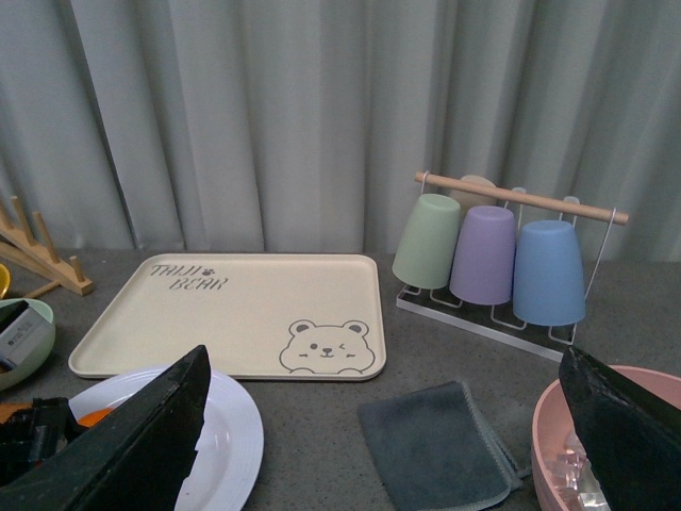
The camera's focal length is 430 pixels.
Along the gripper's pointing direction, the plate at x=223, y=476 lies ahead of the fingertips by 5.8 inches.
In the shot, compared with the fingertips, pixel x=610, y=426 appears lower.
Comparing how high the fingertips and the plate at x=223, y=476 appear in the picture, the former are higher.
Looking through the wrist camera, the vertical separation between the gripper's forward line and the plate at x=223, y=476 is 10.9 inches down.
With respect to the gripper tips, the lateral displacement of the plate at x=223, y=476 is 4.3 inches left.
